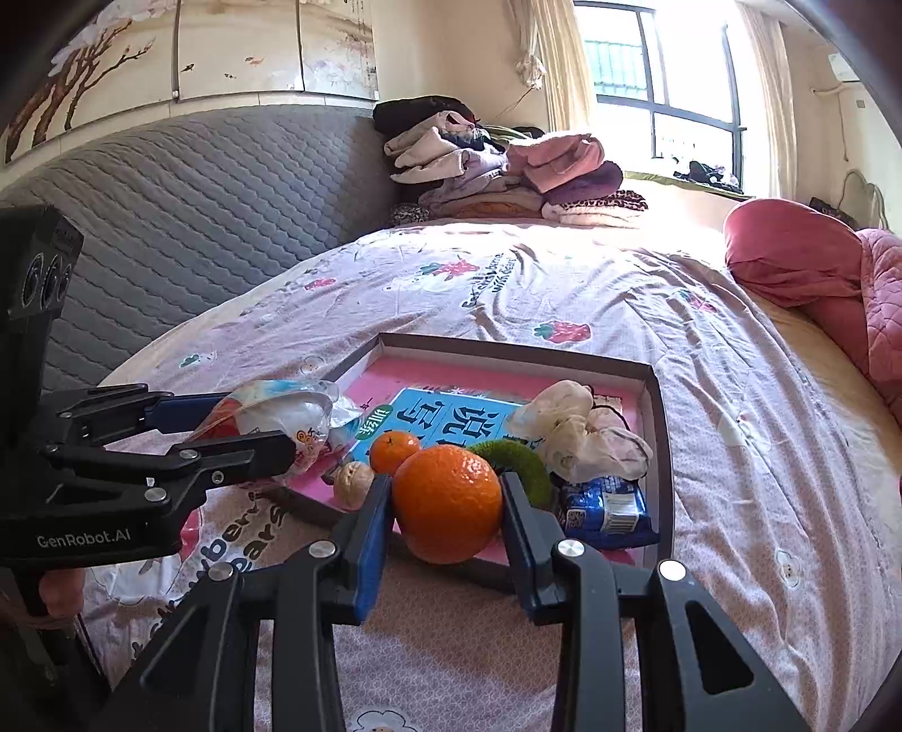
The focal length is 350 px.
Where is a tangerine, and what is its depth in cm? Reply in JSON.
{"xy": [446, 491], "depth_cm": 9.8}
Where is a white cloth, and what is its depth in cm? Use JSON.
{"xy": [430, 146], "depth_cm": 105.7}
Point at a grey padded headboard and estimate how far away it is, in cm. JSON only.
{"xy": [189, 209], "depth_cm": 57.0}
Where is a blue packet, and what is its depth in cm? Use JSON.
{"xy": [602, 512], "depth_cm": 17.0}
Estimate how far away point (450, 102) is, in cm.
106.5
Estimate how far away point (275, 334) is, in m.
0.49
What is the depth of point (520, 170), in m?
1.07
